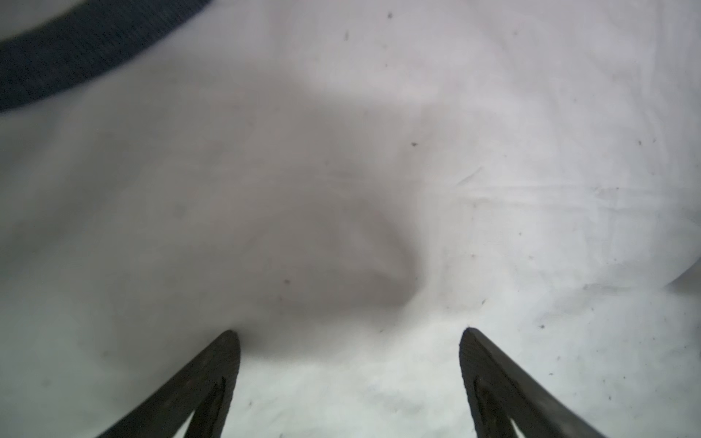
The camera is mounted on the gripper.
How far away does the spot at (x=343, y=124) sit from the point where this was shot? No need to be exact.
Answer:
Roughly 10 cm.
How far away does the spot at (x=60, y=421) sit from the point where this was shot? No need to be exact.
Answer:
Roughly 8 cm.
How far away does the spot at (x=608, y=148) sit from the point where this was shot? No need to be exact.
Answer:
Roughly 14 cm.
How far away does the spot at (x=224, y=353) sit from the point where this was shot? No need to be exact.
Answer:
Roughly 9 cm.
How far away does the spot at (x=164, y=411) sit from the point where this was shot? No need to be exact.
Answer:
Roughly 6 cm.
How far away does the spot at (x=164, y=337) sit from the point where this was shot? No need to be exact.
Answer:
Roughly 9 cm.
